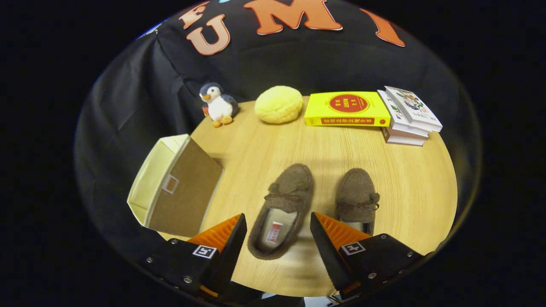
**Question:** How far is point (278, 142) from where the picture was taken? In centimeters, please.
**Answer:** Close to 42.3 centimeters.

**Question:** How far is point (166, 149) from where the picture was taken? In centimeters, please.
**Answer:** Close to 35.7 centimeters.

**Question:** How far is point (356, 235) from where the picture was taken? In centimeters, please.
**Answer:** Close to 8.3 centimeters.

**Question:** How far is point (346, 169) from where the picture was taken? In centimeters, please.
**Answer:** Close to 30.6 centimeters.

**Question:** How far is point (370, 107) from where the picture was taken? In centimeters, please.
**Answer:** Close to 34.0 centimeters.

